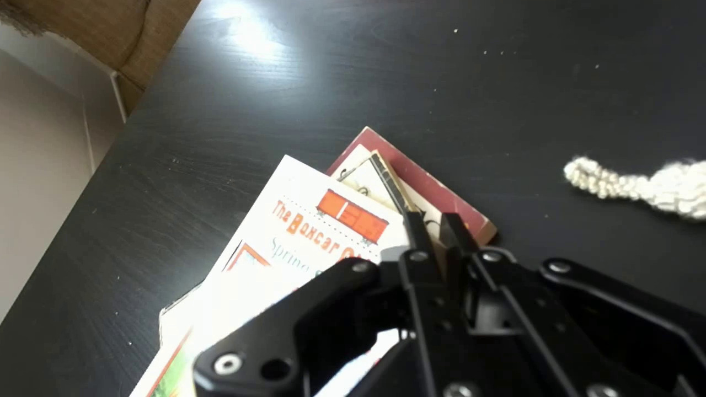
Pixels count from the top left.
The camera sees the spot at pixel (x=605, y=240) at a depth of 173 mm.
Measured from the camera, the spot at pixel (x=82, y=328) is 360 mm away.
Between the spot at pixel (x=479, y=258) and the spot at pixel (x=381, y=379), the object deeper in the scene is the spot at pixel (x=479, y=258).
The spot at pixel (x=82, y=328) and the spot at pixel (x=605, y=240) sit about 408 mm from each other.
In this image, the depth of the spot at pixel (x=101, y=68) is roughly 1862 mm.
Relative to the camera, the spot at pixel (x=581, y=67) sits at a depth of 210 mm.
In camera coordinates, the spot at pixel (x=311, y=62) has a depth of 339 mm.
